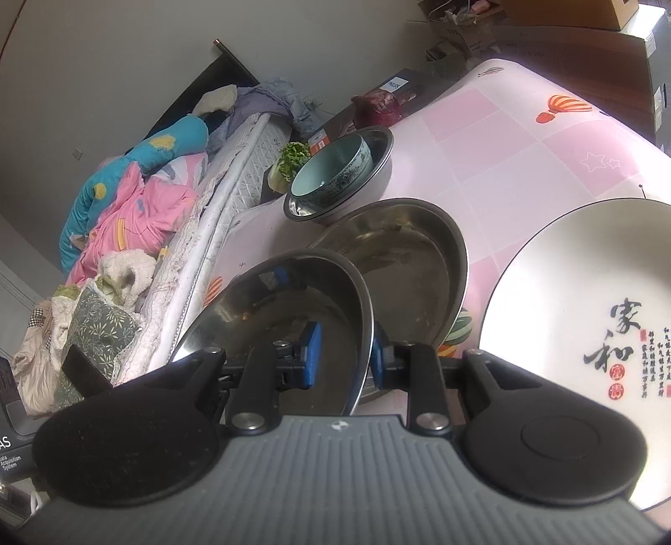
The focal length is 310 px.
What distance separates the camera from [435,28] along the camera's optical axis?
4.382 feet

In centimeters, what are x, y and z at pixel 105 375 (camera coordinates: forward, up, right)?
(46.5, -23.8, -46.7)

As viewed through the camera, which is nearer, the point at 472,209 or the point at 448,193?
the point at 472,209

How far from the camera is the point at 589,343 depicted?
140mm

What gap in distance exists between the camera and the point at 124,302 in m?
0.645

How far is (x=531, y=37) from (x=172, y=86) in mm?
1892

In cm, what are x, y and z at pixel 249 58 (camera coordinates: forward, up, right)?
(149.3, 113.8, -51.9)

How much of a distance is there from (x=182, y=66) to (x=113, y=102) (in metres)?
0.601

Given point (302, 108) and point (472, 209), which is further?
point (302, 108)

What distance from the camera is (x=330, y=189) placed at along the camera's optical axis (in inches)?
13.66

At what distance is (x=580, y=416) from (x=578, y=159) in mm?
263

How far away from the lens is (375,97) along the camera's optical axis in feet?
1.748

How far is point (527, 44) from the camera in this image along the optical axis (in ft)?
2.150

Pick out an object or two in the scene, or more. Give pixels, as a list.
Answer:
- teal bowl (331, 167)

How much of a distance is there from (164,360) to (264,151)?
0.992 metres

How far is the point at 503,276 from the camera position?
173 millimetres

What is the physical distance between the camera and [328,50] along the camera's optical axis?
4.897 ft

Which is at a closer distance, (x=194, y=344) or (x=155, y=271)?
(x=194, y=344)
